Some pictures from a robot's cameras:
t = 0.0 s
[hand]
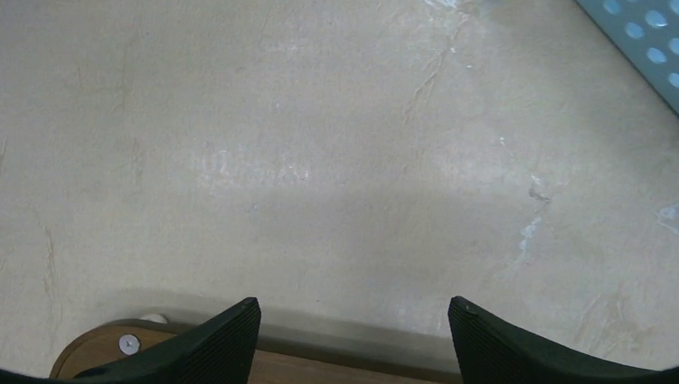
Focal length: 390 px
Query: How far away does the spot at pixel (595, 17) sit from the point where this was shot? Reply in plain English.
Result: 18.5 centimeters, roughly.
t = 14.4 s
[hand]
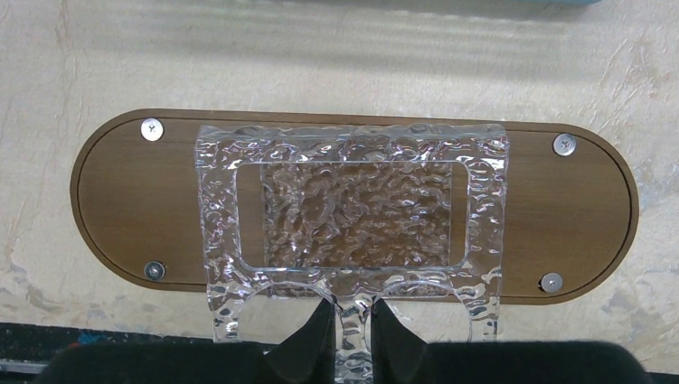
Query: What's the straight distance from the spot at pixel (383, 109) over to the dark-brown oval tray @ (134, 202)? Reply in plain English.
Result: The distance is about 14.9 centimeters.
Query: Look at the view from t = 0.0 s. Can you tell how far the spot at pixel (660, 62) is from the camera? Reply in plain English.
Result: Maybe 16.7 centimeters.
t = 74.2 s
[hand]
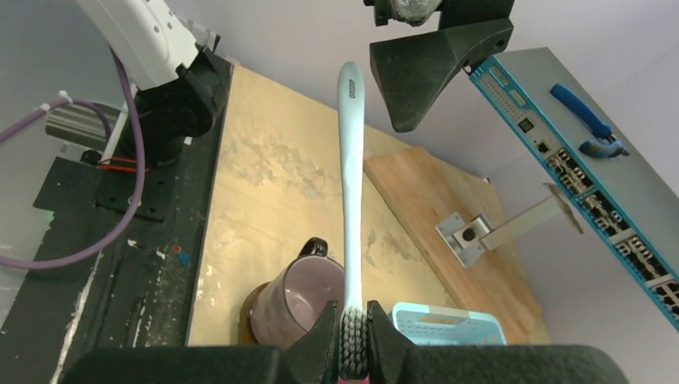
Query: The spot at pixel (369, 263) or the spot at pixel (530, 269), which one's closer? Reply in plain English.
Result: The spot at pixel (369, 263) is closest.
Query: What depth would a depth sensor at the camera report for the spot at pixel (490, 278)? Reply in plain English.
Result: Roughly 74.3 centimeters.
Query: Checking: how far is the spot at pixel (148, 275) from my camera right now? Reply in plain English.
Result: Roughly 41.8 centimeters from the viewpoint.
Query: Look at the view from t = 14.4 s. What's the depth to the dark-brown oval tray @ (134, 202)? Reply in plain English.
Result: Looks like 22.0 centimeters.
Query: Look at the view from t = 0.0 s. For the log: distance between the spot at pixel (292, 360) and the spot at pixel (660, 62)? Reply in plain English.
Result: About 22.3 centimeters, straight-line.
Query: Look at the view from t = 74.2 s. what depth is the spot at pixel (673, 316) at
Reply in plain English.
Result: Maybe 44.4 centimeters.
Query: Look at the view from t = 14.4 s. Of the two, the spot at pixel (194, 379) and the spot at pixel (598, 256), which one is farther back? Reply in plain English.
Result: The spot at pixel (598, 256) is further away.
